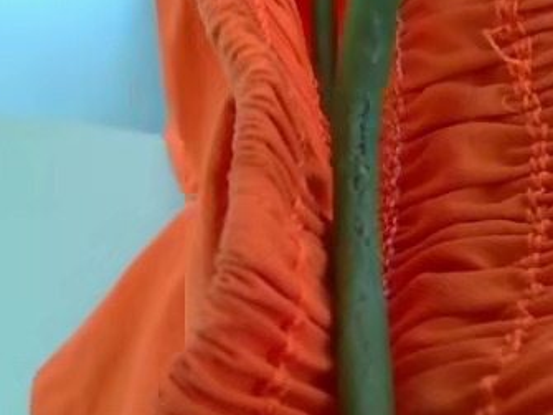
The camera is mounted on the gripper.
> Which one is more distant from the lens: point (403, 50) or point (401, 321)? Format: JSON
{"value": "point (403, 50)"}
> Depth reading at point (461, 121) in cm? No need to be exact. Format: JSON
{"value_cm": 13}
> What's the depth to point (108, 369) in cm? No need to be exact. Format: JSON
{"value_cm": 30}
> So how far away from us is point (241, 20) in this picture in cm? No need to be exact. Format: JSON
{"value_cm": 13}
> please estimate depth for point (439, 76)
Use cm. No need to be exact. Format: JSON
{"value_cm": 14}
